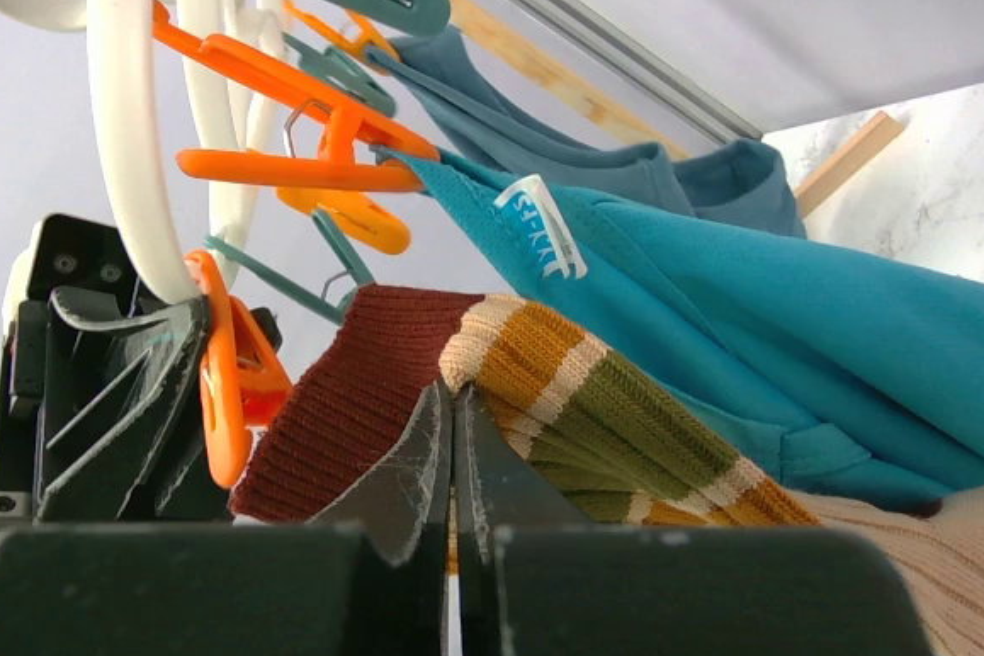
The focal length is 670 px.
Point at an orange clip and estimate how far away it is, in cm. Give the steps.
Position in the image: (242, 376)
Edges: (199, 370), (279, 362)
Span in pixels = sqrt((279 - 199)^2 + (370 - 362)^2) = 80 px
Actual span ≈ 2.1 cm
Distance = focal length * actual span / span in pixels = 670 * 2.1 / 80 = 17.6 cm
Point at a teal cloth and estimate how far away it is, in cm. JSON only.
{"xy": [838, 417], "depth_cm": 19.5}
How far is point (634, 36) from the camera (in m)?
0.715
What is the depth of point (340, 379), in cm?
16.1
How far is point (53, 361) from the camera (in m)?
0.227
